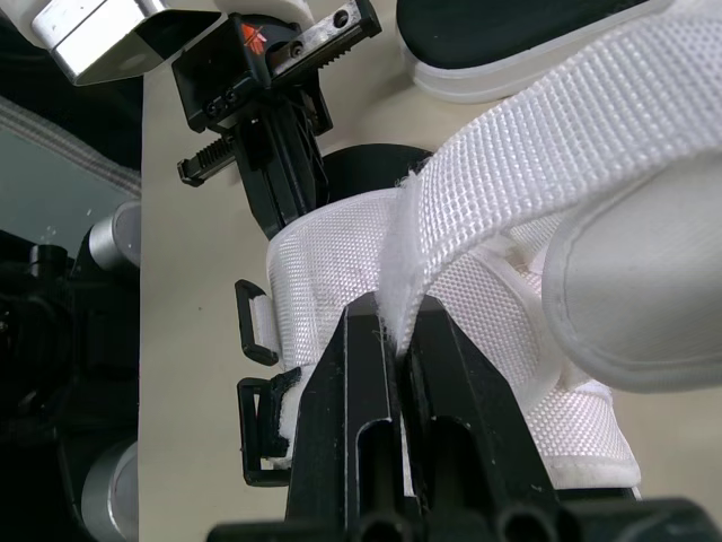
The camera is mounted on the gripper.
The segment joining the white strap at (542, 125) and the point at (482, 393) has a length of 43 mm.
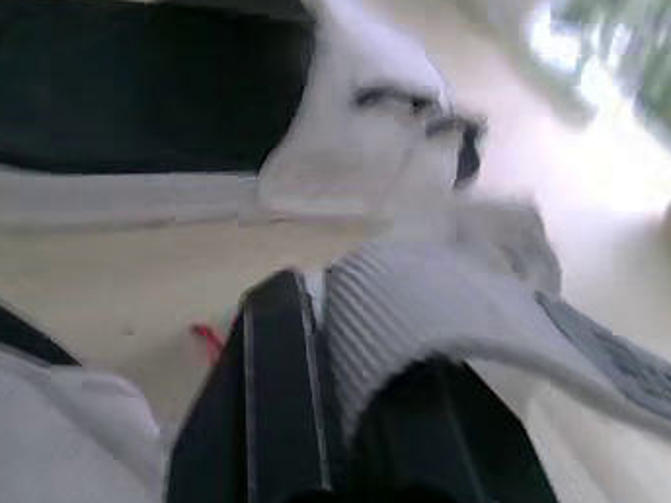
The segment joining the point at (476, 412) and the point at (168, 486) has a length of 29 mm.
